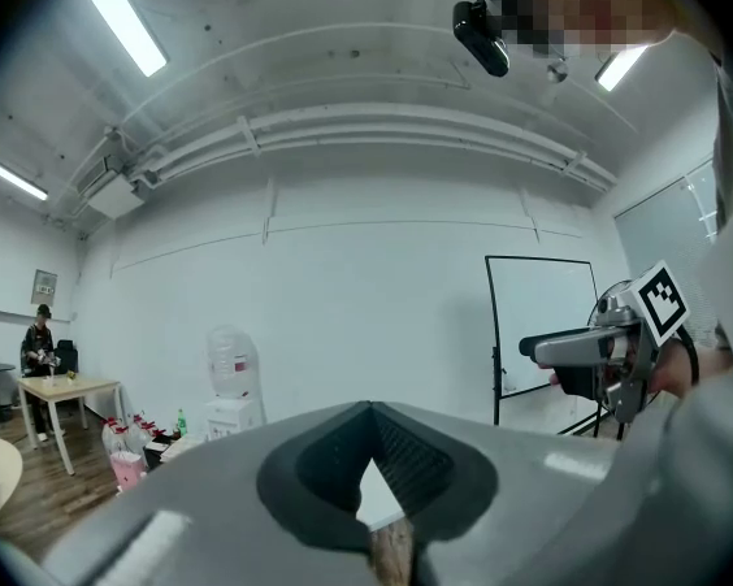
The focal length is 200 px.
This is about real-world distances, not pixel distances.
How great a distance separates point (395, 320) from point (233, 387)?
1.210 meters

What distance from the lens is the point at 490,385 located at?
1.245 meters

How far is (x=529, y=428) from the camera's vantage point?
44.90 inches

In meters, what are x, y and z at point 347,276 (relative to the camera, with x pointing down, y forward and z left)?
(-0.124, 1.418, 0.137)

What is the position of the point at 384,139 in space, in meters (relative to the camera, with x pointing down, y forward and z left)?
(-1.161, 1.277, -0.130)

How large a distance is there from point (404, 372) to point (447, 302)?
0.594m

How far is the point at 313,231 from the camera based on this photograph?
1495mm

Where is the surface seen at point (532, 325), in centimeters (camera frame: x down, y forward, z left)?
(19.6, 102.3, -106.0)

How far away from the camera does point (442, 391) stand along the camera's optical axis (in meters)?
1.246

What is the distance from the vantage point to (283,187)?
1621 millimetres

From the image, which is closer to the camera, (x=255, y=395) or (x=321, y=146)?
(x=255, y=395)

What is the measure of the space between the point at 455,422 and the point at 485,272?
163.8 cm

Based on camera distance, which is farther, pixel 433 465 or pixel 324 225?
pixel 324 225

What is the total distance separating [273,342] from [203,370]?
731 millimetres

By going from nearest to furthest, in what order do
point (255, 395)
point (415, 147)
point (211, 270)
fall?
1. point (255, 395)
2. point (211, 270)
3. point (415, 147)

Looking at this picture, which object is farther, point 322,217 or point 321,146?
point 321,146

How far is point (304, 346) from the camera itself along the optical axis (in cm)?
132.1

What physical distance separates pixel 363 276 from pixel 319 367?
0.721 m

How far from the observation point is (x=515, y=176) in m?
1.670

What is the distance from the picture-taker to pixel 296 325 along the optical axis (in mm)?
1351

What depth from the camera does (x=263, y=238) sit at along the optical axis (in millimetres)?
1492

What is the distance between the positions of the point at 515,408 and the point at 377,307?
4.542ft

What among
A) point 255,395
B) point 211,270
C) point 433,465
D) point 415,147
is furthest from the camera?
point 415,147
